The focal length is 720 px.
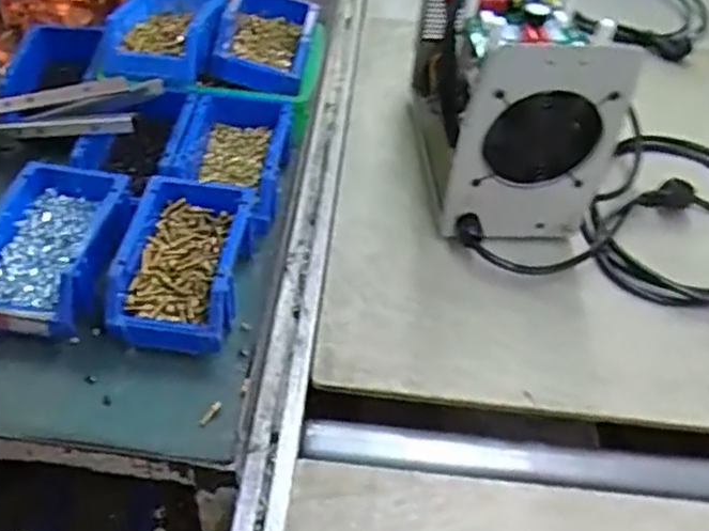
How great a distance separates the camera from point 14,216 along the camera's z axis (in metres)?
0.67

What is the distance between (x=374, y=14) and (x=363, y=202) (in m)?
0.46

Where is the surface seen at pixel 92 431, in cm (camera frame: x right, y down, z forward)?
(-20.9, 13.2, 56.8)

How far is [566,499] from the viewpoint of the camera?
1.901ft

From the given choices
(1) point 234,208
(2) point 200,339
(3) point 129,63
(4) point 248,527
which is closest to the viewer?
(4) point 248,527

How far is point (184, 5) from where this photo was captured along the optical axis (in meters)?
0.86

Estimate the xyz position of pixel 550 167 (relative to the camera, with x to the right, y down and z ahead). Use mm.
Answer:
(192, -97, 707)

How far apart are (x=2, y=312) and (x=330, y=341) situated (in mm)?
291

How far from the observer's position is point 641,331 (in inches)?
27.88

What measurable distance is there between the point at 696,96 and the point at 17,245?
89.5 cm

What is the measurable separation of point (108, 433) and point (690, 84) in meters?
0.91

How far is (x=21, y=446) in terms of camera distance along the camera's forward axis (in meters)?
0.57

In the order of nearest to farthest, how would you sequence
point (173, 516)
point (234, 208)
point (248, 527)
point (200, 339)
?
point (248, 527), point (200, 339), point (234, 208), point (173, 516)

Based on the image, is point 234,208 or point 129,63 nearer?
point 234,208

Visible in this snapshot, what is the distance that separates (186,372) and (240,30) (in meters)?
0.43

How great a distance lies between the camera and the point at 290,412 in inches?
24.30

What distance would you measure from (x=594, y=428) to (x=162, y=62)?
1.935ft

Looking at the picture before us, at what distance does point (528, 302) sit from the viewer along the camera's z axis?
725 millimetres

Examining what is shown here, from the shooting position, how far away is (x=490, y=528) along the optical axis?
22.00 inches

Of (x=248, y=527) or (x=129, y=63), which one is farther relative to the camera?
(x=129, y=63)

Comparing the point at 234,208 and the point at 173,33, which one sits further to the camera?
the point at 173,33

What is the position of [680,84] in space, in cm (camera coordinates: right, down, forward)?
(46.3, -25.7, 102.7)

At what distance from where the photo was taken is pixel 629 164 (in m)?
0.86
